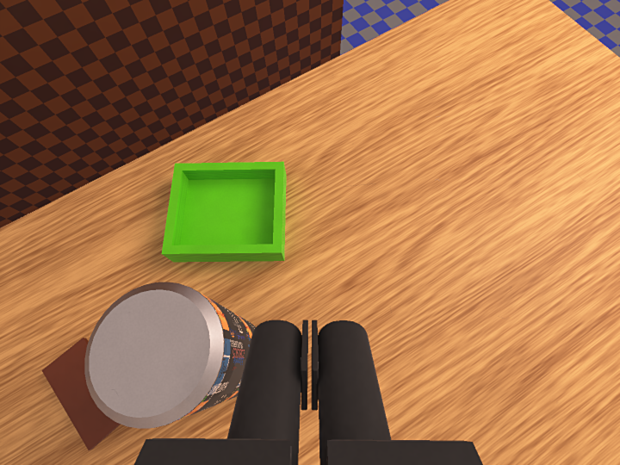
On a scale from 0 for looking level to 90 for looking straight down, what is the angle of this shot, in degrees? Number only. 70
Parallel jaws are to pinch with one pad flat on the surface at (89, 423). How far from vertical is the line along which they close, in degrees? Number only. 0
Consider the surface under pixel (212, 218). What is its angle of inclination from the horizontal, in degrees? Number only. 0
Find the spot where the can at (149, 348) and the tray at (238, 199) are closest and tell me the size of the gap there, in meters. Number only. 0.045
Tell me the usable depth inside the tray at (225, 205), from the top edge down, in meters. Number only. 0.016
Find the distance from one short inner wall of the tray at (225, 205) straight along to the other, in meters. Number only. 0.075
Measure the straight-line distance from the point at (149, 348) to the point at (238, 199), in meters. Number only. 0.176
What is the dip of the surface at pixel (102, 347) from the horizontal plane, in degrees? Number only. 0
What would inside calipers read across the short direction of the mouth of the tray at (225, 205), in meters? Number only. 0.063
